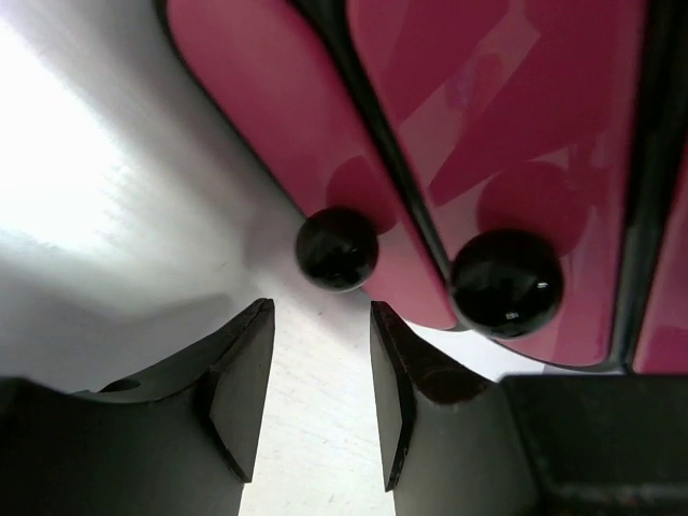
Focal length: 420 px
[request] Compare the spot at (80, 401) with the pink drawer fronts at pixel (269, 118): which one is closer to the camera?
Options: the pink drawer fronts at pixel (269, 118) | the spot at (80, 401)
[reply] the spot at (80, 401)
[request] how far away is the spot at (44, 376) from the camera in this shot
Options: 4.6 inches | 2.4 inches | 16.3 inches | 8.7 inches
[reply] 4.6 inches
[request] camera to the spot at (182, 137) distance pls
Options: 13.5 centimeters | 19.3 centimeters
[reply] 13.5 centimeters
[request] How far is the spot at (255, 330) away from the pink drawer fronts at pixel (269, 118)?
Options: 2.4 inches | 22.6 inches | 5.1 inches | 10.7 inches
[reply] 2.4 inches
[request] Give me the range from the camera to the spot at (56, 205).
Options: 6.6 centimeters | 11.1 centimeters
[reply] 11.1 centimeters
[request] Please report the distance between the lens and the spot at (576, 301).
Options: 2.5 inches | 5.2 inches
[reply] 5.2 inches
